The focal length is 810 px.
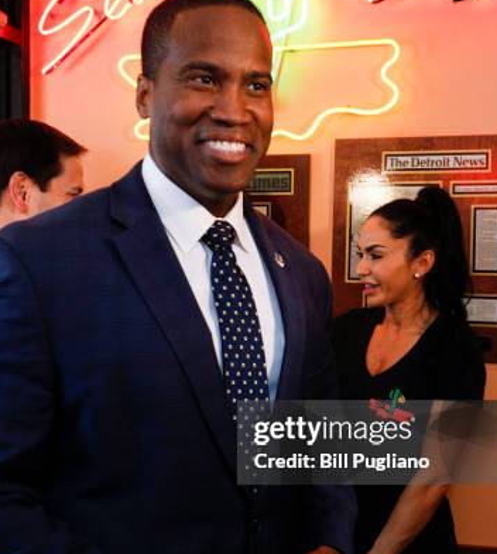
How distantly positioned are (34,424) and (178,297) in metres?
0.26

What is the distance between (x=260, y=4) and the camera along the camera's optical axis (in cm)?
342

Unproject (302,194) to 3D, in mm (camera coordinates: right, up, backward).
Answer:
(225, 344, -3399)

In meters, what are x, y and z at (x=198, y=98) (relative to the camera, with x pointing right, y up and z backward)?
(-0.07, 0.26, -1.19)

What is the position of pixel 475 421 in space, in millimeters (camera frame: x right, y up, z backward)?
(712, -457, -2573)

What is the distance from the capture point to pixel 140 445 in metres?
1.04

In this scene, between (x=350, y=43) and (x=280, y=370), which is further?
(x=350, y=43)

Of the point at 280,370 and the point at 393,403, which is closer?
the point at 280,370

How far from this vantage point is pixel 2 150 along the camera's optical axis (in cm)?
223

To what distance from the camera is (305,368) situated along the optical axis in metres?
1.32

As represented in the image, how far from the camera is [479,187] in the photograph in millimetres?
3211

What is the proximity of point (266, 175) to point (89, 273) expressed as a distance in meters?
2.41

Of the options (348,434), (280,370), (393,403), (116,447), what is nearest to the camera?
(116,447)

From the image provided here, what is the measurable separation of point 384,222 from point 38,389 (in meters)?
1.89

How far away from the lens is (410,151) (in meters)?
3.29

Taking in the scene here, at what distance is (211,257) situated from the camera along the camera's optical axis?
1.24 m

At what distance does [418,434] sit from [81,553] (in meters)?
1.53

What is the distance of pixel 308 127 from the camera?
340 cm

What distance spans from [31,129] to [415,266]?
1267mm

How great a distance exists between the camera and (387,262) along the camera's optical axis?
2625 mm

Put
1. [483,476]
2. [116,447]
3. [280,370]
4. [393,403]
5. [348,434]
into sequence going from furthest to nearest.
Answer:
[483,476]
[393,403]
[348,434]
[280,370]
[116,447]

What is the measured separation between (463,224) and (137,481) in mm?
2435

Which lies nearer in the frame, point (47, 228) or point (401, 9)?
point (47, 228)
